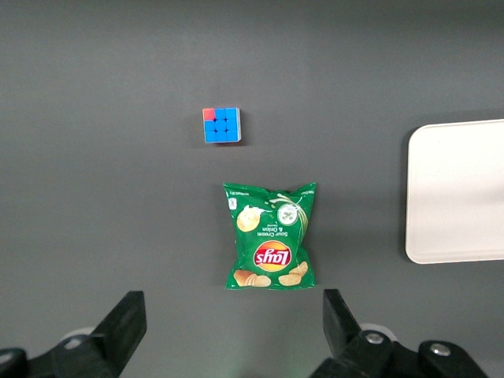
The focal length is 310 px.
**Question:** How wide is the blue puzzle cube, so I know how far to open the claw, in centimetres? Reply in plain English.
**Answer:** The blue puzzle cube: about 6.0 cm.

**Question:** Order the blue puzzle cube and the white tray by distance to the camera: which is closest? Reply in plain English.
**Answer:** It looks like the blue puzzle cube is nearer.

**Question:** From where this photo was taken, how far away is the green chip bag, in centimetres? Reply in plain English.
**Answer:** Its depth is about 53.1 cm.

